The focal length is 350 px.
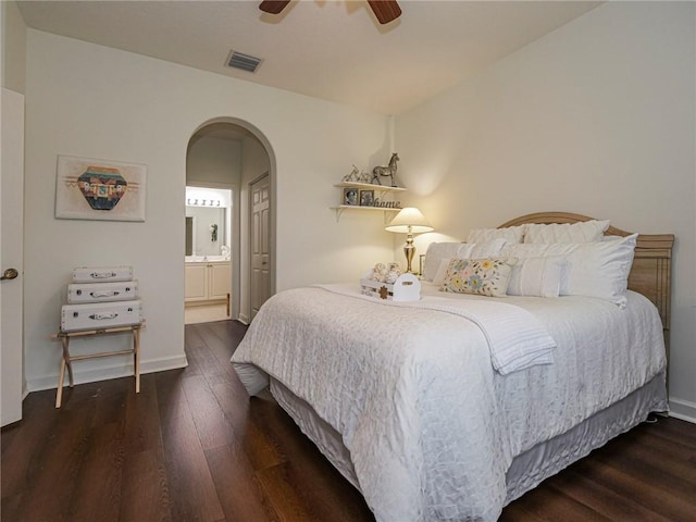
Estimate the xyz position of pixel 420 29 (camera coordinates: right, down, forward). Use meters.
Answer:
(0.55, -1.76, 2.70)

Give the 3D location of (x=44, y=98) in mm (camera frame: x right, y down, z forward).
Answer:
(-2334, -1249, 2719)

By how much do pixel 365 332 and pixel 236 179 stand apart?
4682 mm

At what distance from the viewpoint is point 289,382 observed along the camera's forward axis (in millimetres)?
1871

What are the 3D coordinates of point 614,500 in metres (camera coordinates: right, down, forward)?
(1.11, 1.00, 1.47)

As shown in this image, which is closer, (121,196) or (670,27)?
(670,27)

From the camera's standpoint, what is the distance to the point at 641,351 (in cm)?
192

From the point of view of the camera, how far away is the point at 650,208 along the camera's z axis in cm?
227

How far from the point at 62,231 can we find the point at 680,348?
14.5ft

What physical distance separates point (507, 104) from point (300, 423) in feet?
10.1

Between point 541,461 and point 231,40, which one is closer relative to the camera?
point 541,461

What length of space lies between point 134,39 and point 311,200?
2027 millimetres

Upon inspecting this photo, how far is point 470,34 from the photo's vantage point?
9.09 ft

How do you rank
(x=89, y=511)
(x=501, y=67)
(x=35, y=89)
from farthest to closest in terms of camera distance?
(x=501, y=67) → (x=35, y=89) → (x=89, y=511)

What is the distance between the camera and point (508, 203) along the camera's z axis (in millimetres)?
3143

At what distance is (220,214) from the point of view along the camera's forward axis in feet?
24.0

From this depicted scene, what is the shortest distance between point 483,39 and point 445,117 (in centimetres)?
95

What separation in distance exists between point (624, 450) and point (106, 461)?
8.65ft

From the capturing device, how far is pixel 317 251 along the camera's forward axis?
13.0 feet

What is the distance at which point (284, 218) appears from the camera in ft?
12.3

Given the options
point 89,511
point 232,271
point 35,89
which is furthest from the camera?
point 232,271

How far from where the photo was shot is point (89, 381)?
2.85 m

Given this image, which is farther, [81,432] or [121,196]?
[121,196]
